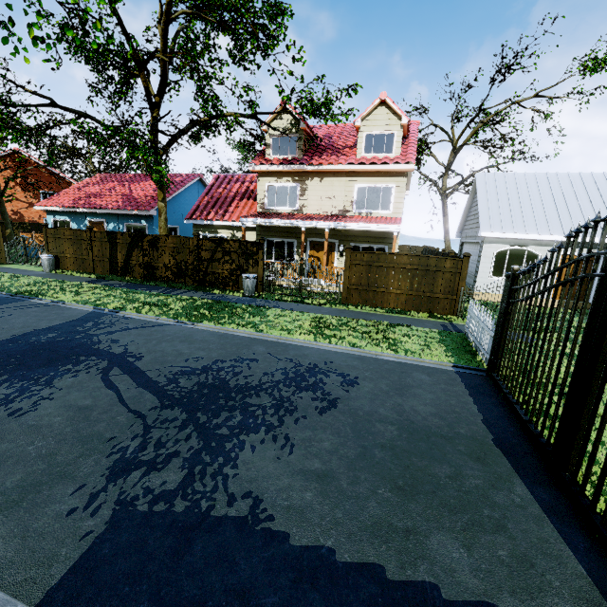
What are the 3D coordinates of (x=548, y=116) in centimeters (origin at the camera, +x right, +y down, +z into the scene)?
(2079, -1588, 2573)

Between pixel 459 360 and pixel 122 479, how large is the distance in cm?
766

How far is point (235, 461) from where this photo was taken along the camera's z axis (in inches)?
159

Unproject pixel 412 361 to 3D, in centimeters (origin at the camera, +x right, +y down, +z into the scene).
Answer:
(280, 150, 781)

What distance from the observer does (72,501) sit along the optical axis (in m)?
3.33

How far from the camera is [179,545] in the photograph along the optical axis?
2.93m

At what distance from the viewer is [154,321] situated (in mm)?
9805

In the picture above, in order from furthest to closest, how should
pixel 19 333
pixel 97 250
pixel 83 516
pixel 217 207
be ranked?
1. pixel 217 207
2. pixel 97 250
3. pixel 19 333
4. pixel 83 516

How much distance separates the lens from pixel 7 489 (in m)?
3.43

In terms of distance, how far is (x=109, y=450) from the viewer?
4098 mm

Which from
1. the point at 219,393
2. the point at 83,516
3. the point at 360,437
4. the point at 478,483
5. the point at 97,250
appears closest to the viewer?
the point at 83,516

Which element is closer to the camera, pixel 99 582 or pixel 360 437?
pixel 99 582

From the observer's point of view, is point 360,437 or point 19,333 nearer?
point 360,437

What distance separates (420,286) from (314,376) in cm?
726

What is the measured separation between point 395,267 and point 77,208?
22408 mm

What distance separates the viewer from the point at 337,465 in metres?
4.08

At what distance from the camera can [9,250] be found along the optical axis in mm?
18453

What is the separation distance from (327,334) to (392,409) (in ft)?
13.5

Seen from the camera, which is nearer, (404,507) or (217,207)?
(404,507)

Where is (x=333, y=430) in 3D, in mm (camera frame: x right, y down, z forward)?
(473, 2006, 4809)

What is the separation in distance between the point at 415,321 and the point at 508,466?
7167 mm

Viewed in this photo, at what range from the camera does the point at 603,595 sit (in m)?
2.72

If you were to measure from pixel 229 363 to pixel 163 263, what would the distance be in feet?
34.4
